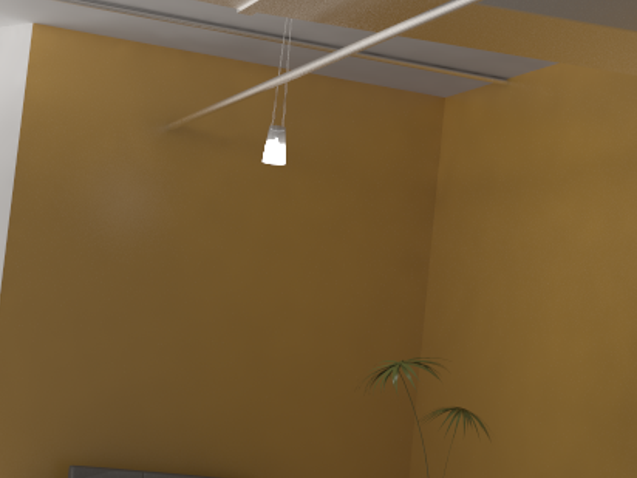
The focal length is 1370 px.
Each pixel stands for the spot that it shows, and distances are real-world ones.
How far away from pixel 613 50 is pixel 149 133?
440 cm

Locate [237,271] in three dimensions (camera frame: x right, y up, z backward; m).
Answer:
(-0.73, -0.29, -12.38)

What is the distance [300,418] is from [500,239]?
241 centimetres

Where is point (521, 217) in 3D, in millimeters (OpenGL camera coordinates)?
(1686, 181, -11817)

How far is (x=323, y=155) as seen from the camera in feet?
42.0

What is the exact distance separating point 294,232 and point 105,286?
6.09 feet

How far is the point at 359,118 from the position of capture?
13.0 metres

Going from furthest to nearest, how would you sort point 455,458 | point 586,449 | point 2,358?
point 455,458, point 2,358, point 586,449

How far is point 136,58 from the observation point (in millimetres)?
12100

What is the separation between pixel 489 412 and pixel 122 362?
3160 millimetres

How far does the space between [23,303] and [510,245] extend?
4.18m

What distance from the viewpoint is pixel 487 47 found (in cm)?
949

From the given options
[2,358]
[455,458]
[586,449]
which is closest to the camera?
[586,449]

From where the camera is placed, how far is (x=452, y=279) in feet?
41.8

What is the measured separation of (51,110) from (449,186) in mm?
3789

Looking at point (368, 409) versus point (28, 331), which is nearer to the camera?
point (28, 331)

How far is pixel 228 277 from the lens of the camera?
1234 centimetres

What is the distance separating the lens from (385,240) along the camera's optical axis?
42.7 feet

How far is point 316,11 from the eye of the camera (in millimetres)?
8812

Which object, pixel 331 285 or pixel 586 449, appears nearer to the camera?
pixel 586 449

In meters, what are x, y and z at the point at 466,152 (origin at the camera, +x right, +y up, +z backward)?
(1.33, 0.79, -12.83)

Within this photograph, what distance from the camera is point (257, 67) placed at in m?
12.6

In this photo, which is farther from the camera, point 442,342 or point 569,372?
point 442,342
